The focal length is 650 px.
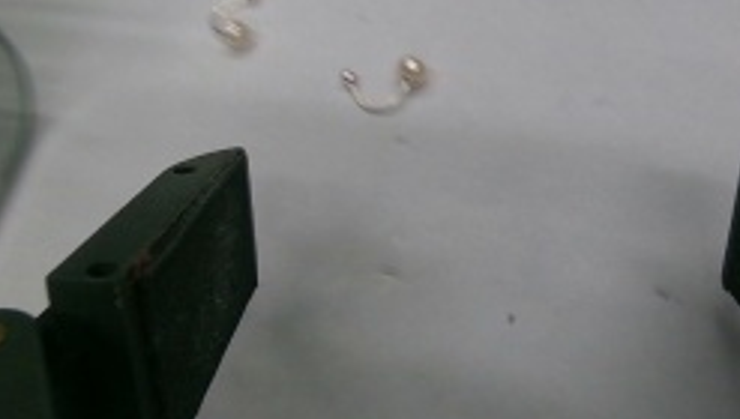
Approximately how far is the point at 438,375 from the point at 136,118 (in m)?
0.078

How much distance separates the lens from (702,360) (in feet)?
0.324

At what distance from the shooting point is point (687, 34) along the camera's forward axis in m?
0.127

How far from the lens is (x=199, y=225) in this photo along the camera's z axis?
3.07 inches

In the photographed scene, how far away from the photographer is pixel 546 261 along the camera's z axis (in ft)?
0.358

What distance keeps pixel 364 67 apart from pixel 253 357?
0.198 feet

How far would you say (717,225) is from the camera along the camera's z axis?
0.108 metres

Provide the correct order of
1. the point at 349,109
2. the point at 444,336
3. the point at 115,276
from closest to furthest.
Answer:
the point at 115,276
the point at 444,336
the point at 349,109

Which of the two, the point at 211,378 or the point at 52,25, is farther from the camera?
the point at 52,25

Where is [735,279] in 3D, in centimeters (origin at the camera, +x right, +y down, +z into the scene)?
(5.8, 1.1, 9.8)

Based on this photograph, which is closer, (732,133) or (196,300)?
(196,300)

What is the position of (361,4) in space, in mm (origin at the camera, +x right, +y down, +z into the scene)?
(-2, -45, 140)

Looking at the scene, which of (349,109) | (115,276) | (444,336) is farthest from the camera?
(349,109)

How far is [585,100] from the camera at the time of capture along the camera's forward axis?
12.2cm

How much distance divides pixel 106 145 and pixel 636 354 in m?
0.104

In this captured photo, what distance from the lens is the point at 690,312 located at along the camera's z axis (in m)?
0.102

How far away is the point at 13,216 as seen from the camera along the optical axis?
126 mm

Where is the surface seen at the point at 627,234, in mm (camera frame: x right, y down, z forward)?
(45, 4, 109)

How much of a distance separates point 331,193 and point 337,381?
0.034 metres

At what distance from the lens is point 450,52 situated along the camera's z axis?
13.1 cm

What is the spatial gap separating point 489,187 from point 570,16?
0.045 m

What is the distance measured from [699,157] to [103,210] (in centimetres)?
11.0

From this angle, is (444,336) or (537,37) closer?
(444,336)
